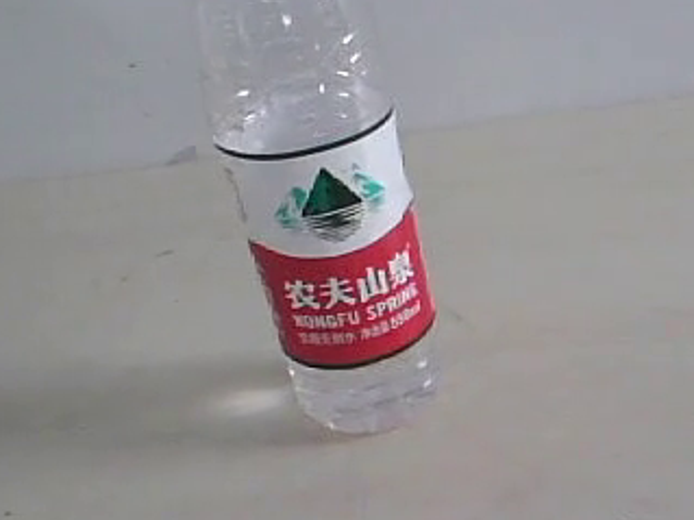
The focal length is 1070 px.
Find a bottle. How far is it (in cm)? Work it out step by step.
Pixel: (301, 107)
Edge pixels: (227, 172), (397, 135)
Size in pixels = sqrt((397 - 227)^2 + (172 - 135)^2) = 174 px
Real size: about 6.1 cm
Distance from the camera = focal length * real size / size in pixels = 1070 * 6.1 / 174 = 37.5 cm
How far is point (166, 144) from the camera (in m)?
0.70
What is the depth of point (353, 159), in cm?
37.3
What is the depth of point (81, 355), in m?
0.52
